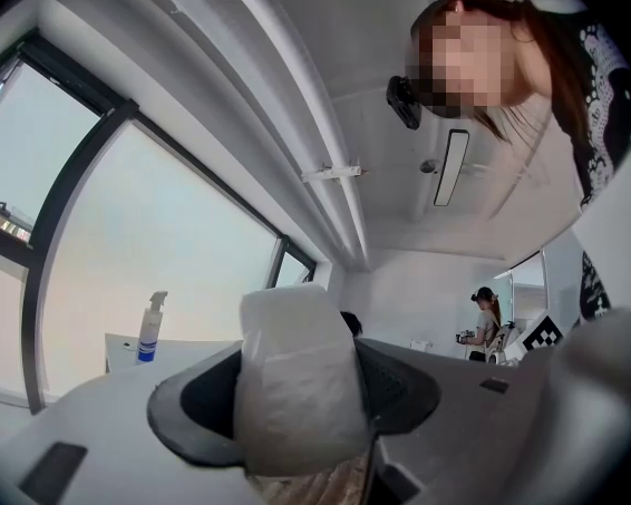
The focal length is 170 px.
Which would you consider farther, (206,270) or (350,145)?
(350,145)

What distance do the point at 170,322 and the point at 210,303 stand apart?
32.5 centimetres

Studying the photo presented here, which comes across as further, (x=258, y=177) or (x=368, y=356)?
(x=258, y=177)

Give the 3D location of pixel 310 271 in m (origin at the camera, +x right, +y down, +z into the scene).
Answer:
(-0.074, 0.284, 2.496)

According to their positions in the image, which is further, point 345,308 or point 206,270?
point 345,308

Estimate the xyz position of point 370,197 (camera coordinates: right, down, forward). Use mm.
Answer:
(1049, -1031, 3069)

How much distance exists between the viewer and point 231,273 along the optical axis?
1261 millimetres

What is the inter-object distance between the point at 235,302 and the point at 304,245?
3.367ft

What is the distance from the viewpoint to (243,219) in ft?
4.460

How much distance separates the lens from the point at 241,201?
1251 mm

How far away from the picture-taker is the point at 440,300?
2438mm

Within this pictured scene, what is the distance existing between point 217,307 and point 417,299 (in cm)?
290.7

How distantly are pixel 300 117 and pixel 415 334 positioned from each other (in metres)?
3.122

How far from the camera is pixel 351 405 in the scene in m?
0.073

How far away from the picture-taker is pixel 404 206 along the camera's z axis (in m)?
3.057

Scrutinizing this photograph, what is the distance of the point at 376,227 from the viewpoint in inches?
133.50

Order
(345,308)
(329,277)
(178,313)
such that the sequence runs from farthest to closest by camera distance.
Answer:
(345,308) → (329,277) → (178,313)

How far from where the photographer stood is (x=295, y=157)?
3.423 feet

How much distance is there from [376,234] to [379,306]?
1.403 metres

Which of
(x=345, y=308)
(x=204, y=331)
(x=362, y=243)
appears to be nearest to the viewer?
(x=204, y=331)

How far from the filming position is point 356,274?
317.2 cm

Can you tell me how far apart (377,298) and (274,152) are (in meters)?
2.722

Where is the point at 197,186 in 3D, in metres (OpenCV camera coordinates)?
(-0.795, -0.463, 0.953)
